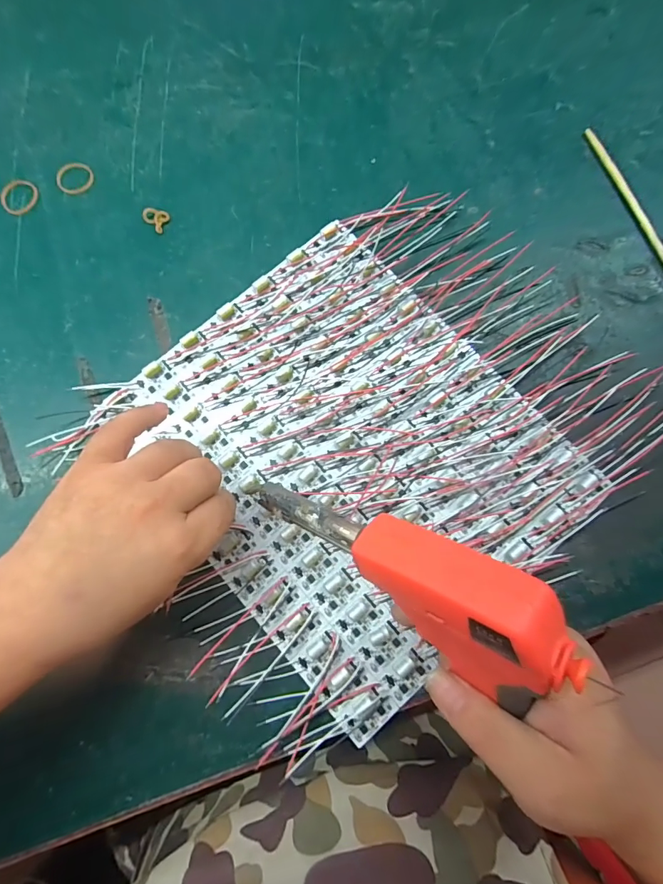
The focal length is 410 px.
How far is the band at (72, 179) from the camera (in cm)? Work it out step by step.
Edge pixels: (55, 179), (94, 179)
Physical size ≈ 3.3 cm
Size in the image = 94 - 55 = 39 px
Distance from the camera = focal length · physical size / size in the image = 410 · 3.3 / 39 = 34.7 cm
